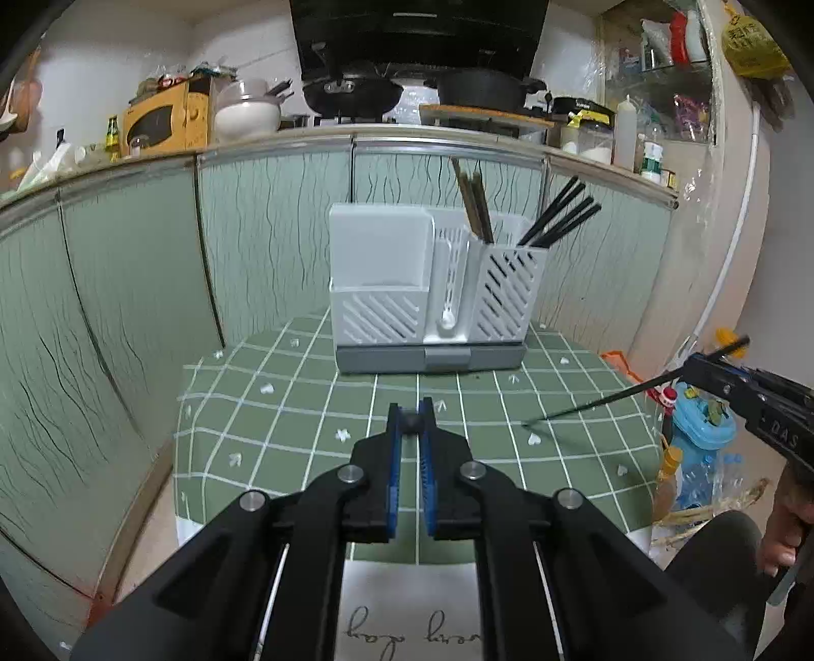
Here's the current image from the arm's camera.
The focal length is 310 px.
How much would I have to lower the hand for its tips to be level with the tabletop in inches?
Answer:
6 inches
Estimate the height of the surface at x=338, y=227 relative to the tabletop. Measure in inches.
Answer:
7 inches
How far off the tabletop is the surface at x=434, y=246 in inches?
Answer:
6 inches
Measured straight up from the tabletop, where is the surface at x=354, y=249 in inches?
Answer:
6 inches
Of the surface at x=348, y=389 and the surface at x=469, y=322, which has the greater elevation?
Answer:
the surface at x=469, y=322
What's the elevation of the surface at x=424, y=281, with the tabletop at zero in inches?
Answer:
5 inches
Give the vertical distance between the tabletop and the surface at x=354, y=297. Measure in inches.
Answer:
4 inches
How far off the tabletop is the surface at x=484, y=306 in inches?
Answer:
3 inches
